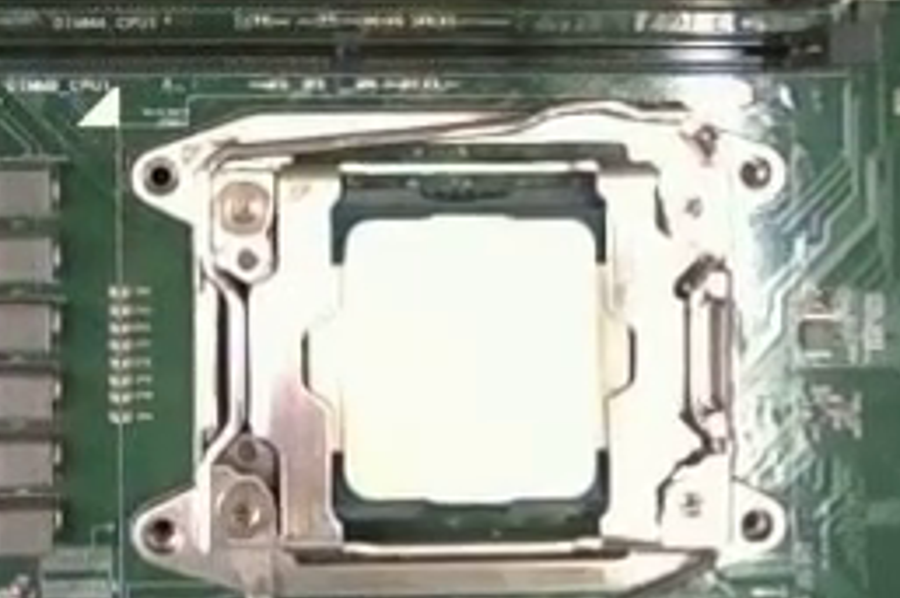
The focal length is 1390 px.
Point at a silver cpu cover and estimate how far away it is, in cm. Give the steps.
Position in the image: (467, 316)
Opposite edges: (198, 355), (734, 346)
Span in pixels = sqrt((734 - 198)**2 + (355 - 346)**2) = 536 px
Real span ~ 8.3 cm
Depth = focal length * real span / span in pixels = 1390 * 8.3 / 536 = 21.5 cm
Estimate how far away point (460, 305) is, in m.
0.210
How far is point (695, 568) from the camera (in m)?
0.218
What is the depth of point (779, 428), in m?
0.220
